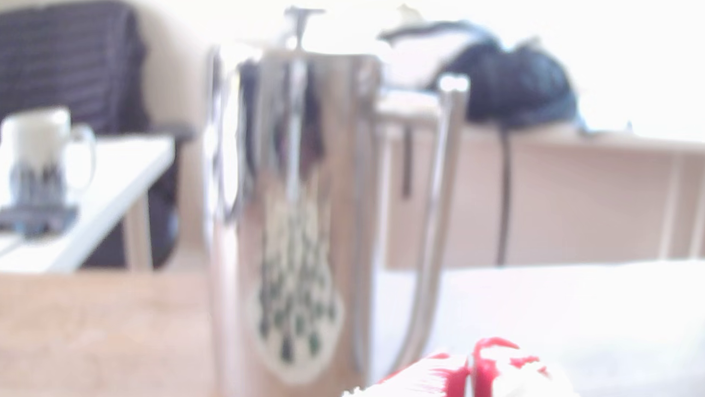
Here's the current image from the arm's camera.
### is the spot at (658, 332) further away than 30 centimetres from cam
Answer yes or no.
Yes.

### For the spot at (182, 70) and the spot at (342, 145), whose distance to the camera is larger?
The spot at (182, 70).

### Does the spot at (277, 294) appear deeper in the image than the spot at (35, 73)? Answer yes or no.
No.

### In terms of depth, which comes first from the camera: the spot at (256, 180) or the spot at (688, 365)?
The spot at (256, 180).

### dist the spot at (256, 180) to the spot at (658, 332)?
Approx. 35 centimetres.

